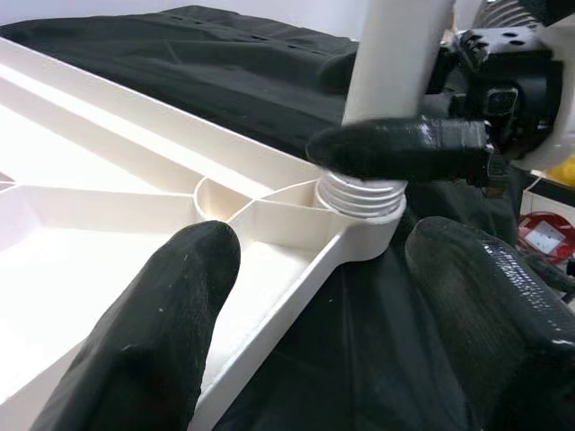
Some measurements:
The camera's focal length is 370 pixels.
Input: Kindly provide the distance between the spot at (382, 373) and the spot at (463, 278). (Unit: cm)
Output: 13.1 cm.
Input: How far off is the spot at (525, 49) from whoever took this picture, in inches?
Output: 5.9 in.
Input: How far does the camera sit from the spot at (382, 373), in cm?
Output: 18.3 cm.
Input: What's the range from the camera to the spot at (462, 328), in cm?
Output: 7.1 cm.
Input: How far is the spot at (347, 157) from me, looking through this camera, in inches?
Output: 6.1 in.
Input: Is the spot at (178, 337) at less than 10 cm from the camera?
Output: Yes.
